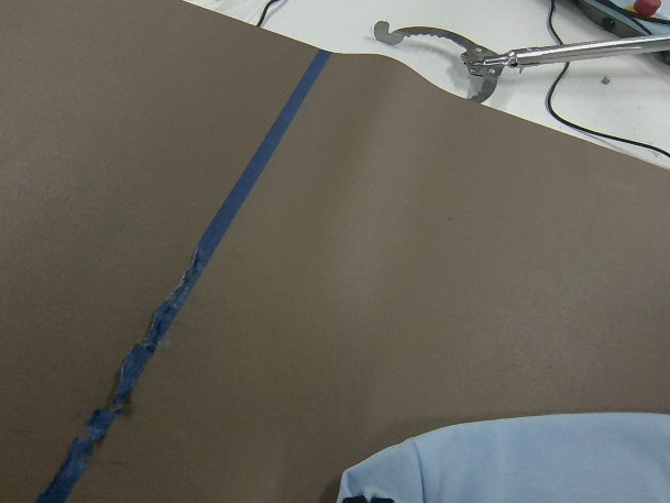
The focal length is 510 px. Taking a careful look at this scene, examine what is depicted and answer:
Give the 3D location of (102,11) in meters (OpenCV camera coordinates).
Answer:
(-0.168, -0.174, 0.370)

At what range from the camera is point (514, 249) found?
12.03 inches

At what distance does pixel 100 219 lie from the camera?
0.273m

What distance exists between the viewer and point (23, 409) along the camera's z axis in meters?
0.214

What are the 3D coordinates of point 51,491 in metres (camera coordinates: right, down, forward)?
(-0.111, 0.094, 0.199)

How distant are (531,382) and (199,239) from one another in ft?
0.616

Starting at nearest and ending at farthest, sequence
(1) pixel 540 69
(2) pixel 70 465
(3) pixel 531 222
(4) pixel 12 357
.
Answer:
(2) pixel 70 465 → (4) pixel 12 357 → (3) pixel 531 222 → (1) pixel 540 69

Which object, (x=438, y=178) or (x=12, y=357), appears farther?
(x=438, y=178)

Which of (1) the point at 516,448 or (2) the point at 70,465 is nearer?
(2) the point at 70,465

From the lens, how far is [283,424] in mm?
228

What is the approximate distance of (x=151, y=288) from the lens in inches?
10.02

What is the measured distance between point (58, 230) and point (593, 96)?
57.2cm

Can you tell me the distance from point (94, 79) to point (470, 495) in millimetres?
324

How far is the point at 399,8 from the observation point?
0.628 metres

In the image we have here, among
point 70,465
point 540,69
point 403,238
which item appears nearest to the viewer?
point 70,465

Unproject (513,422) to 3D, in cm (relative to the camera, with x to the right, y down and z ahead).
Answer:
(8.5, 8.1, 24.4)

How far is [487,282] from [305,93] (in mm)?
178

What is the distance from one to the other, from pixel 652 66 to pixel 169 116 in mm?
617

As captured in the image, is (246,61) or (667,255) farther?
(246,61)

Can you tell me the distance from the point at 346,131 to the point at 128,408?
213 mm

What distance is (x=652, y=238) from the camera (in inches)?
12.94

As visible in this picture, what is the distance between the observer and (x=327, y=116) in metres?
0.345

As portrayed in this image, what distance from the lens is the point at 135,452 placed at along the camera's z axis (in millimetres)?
212
